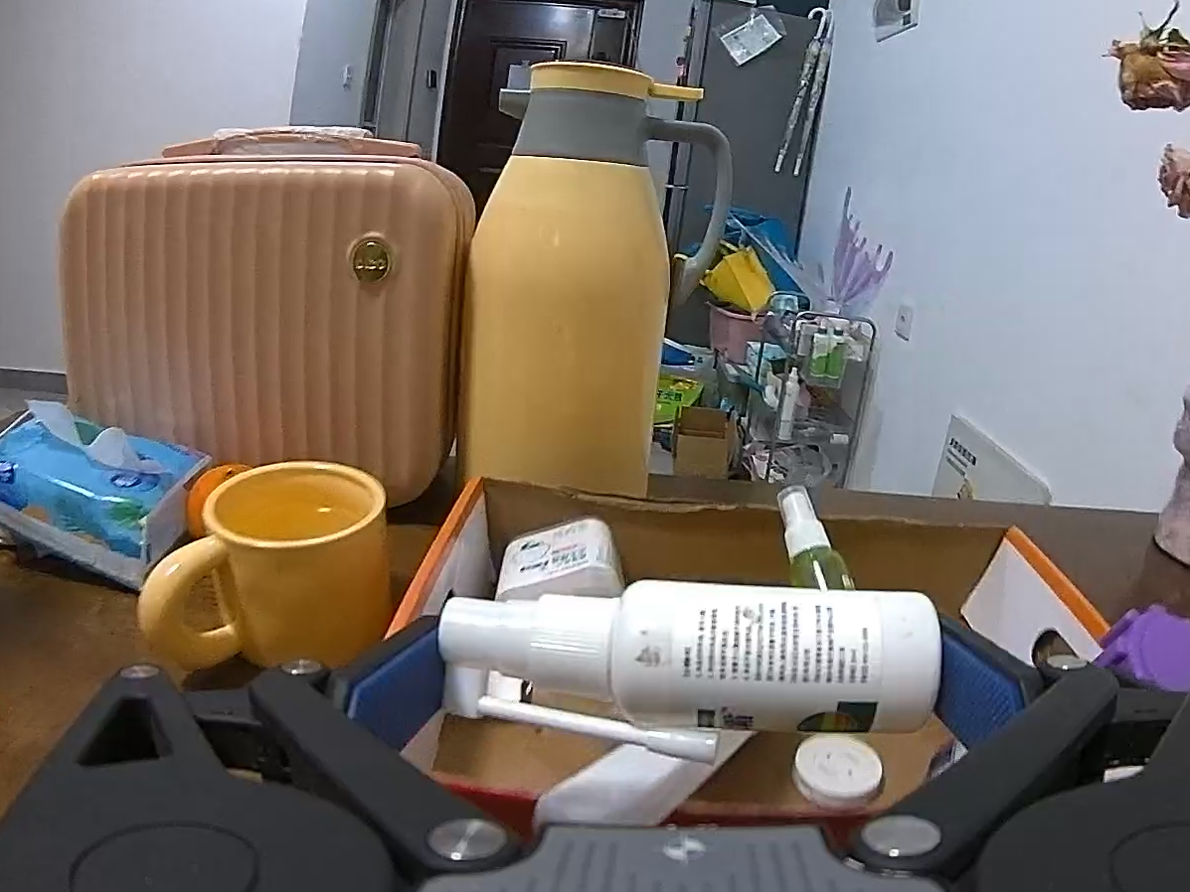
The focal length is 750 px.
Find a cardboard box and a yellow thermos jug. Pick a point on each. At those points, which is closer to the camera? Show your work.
Cardboard box: pixel (462, 543), depth ≈ 35.9 cm
Yellow thermos jug: pixel (567, 305), depth ≈ 44.7 cm
Comparison: 35.9 < 44.7
Closer to the camera: cardboard box
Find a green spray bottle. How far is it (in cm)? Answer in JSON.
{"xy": [815, 548], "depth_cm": 38.4}
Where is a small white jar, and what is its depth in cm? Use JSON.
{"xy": [562, 558], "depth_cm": 36.8}
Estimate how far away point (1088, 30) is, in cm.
107.5
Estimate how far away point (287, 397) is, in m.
0.433
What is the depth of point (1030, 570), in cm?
39.7
